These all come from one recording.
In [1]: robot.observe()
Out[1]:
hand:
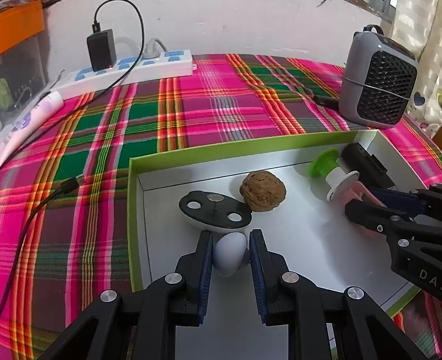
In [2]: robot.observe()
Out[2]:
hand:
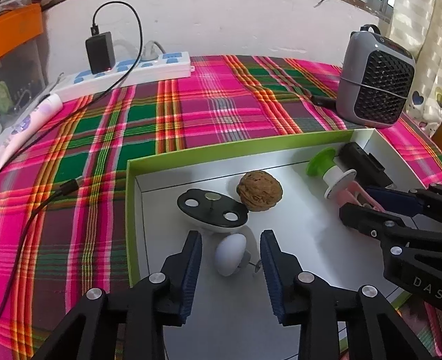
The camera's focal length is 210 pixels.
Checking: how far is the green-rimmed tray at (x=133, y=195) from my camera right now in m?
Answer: 0.132 metres
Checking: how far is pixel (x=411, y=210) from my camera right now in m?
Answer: 0.115 metres
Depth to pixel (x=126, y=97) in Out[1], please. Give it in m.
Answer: 0.262 metres
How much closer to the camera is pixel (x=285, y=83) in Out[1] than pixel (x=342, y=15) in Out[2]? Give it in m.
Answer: 0.063 metres
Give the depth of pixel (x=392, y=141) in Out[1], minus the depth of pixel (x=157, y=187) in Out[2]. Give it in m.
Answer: 0.068 metres
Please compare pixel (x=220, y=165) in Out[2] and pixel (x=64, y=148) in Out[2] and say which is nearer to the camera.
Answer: pixel (x=220, y=165) in Out[2]
